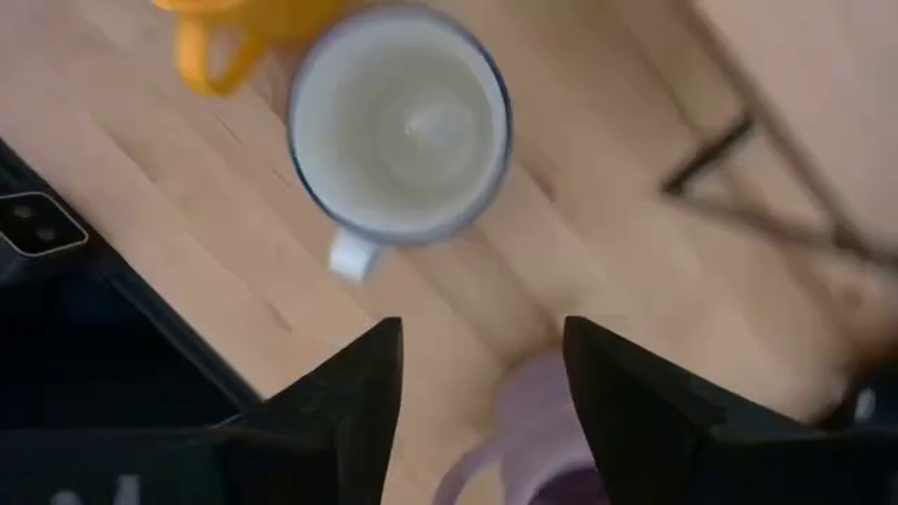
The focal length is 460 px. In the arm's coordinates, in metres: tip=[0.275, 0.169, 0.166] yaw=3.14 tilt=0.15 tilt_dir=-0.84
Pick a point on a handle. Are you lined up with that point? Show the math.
Handle: at (354, 250)
Where the gripper would land: (493, 214)
Offset right in the picture ≈ -0.058 m
Offset up in the picture ≈ -0.001 m
Picture right, in the arm's axes = (cos(yaw), sin(yaw)) = (cos(3.14), sin(3.14)) = (-1.000, 0.002)
Picture up, in the arm's axes = (-sin(yaw), cos(yaw)) = (-0.002, -1.000)
Move = offset right × picture right + offset up × picture up = -0.058 × (-1.000, 0.002) + (-0.001) × (-0.002, -1.000) = (0.058, 0.001) m
Target = tip + move = (0.275, 0.169) + (0.058, 0.001) = (0.333, 0.170) m
Distance to move = √(0.058² + 0.001²) = 0.058 m
Lined up (within 0.02 m)? 0.058 ≥ 0.02, so no
